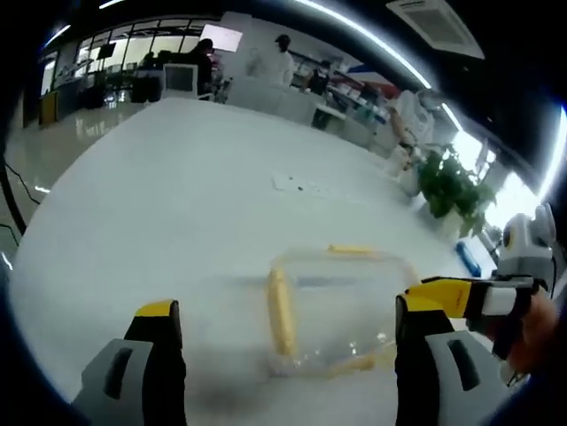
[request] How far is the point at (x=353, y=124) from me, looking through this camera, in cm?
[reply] 279.2 cm
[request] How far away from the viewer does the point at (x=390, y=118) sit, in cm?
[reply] 119.1 cm
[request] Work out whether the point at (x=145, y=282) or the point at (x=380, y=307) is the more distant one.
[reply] The point at (x=380, y=307)
